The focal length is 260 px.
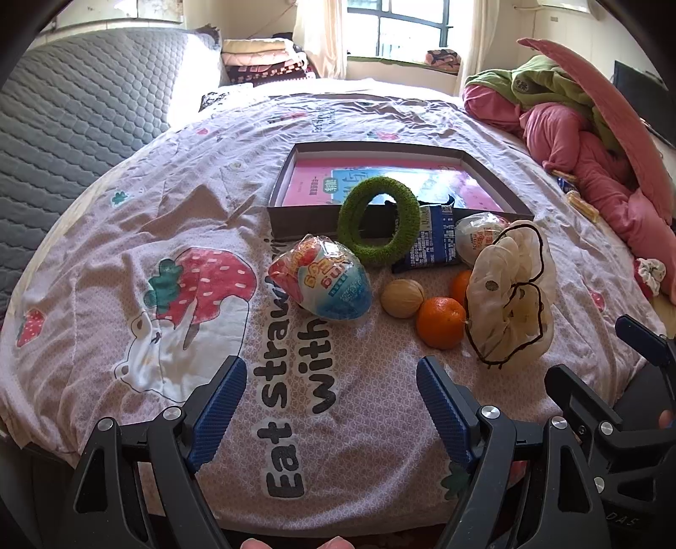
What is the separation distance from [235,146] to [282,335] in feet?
1.42

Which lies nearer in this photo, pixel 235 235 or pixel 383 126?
pixel 235 235

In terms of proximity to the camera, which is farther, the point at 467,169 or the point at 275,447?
the point at 467,169

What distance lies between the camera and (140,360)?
0.16 m

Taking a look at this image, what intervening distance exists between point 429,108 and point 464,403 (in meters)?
0.99

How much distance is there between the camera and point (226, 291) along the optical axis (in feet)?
0.65

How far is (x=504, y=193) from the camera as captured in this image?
0.29 m

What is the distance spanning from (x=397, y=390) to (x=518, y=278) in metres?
0.12

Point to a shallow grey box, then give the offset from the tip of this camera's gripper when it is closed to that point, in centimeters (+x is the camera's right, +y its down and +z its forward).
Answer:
(282,220), offset (-4.9, -10.2, 11.2)

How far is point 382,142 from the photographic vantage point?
38.3cm

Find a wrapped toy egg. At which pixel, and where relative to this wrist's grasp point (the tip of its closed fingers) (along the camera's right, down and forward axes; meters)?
[325,279], offset (-0.005, -0.041, 0.035)

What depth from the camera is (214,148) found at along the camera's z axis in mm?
419

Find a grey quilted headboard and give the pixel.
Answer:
(75,106)

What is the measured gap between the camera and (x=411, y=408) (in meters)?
0.15

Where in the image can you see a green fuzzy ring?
(407, 220)

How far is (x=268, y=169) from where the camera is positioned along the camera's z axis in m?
0.37

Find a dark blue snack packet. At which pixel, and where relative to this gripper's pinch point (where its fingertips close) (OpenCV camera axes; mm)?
[431, 245], offset (84, -73, 82)

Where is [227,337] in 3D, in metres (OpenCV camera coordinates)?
(-0.077, 0.034, 0.175)

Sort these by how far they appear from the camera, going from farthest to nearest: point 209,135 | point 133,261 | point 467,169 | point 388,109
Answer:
point 388,109
point 209,135
point 467,169
point 133,261

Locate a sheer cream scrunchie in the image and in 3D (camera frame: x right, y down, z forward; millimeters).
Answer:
(511,296), at (124, 5, 152)

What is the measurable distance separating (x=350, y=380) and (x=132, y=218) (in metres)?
0.36

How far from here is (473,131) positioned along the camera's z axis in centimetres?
57.2

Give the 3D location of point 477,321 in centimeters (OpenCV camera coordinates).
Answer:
(9.5, 2.1, 15.4)
